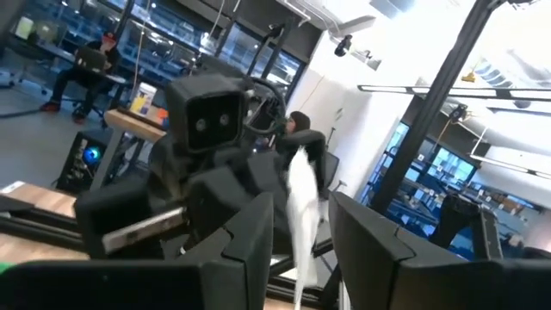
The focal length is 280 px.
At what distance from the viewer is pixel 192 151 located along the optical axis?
205mm

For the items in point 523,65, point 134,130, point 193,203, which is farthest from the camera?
point 523,65

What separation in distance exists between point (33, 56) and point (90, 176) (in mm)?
2334

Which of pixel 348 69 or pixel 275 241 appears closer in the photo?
pixel 275 241

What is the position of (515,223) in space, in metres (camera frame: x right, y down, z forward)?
(3.950, 1.095, 4.575)

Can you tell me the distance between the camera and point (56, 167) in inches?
93.32

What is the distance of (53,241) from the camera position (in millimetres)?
498

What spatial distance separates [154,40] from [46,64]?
1.410 m

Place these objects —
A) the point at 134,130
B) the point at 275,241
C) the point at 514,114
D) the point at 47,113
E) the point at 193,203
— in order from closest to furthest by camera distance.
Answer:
the point at 275,241
the point at 193,203
the point at 134,130
the point at 47,113
the point at 514,114

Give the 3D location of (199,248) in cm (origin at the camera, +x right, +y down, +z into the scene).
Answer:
(-1.8, 2.1, 6.3)

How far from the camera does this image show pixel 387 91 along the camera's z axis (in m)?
4.265

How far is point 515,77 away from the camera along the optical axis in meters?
2.863

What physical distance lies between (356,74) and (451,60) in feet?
13.533

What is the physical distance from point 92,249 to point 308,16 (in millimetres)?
5128

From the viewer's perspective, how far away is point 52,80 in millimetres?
3588

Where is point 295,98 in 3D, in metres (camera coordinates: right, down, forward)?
(0.323, -1.031, 4.891)

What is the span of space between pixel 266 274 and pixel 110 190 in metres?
0.122

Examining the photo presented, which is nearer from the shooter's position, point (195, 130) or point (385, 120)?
point (195, 130)

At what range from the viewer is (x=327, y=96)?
15.383 feet

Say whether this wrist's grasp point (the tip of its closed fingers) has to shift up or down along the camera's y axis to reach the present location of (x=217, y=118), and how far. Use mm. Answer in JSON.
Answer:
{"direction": "up", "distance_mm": 48}

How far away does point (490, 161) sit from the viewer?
4.837m

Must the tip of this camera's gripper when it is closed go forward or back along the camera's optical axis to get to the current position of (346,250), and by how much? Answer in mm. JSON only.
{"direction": "back", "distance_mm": 23}

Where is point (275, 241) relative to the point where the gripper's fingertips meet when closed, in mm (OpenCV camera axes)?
(-11, 27, 45)

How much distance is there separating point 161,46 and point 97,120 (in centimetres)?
146.0

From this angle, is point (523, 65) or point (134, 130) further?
point (523, 65)

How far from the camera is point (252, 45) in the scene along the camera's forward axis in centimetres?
475.8

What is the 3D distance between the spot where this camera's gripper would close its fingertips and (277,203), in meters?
0.065
